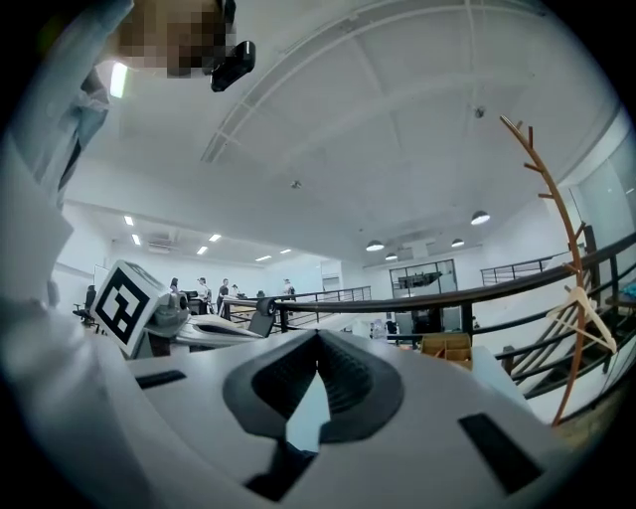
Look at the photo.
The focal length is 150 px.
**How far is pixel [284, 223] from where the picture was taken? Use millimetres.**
That's 3669 millimetres.

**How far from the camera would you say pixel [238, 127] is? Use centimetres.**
Roughly 169.7 centimetres from the viewpoint.

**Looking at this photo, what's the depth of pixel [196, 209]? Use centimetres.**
Depth: 223.3 centimetres.

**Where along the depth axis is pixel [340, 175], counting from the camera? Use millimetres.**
The depth is 3284 millimetres.

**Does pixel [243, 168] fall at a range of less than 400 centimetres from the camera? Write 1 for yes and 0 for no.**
1

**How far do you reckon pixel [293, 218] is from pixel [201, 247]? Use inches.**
About 170.4 inches.

